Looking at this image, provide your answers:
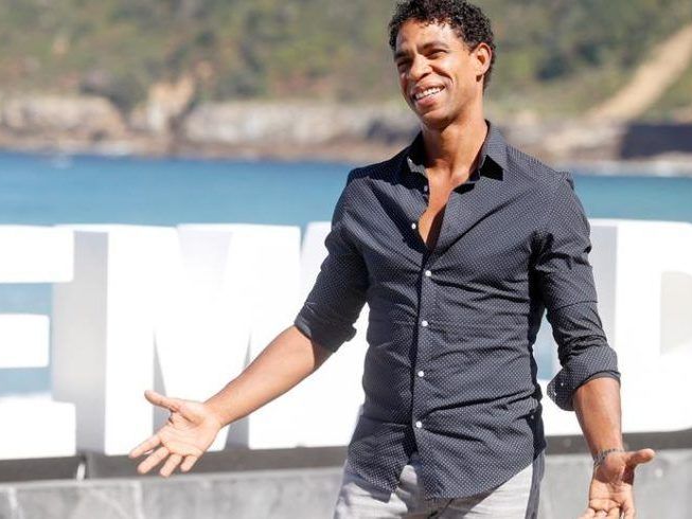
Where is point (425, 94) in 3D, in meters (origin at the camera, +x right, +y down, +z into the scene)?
(0.13, -0.27, 5.47)

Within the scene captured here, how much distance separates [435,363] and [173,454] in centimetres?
47

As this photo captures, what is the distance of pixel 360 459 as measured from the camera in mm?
5589

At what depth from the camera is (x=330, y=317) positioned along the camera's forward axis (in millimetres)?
5808

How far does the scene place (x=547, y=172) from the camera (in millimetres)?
5584

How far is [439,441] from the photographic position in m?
5.44

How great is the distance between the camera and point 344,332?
586cm

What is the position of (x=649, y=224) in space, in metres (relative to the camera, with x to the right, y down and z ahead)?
(1.06, -0.12, 11.51)

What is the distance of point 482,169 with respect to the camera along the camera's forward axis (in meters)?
5.57

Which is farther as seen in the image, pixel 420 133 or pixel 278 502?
pixel 278 502

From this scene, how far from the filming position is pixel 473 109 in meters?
5.58

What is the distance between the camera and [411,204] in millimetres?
5557

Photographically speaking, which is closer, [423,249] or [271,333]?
[423,249]

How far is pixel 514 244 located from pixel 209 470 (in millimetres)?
5273

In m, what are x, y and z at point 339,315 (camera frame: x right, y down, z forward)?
(-0.01, 0.10, 5.81)

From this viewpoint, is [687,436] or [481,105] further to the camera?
[687,436]

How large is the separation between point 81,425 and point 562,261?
5289 mm

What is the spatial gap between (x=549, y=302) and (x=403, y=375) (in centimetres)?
28

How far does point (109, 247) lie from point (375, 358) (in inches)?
183

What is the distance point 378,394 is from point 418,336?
164mm

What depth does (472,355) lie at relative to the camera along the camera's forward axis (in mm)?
5443
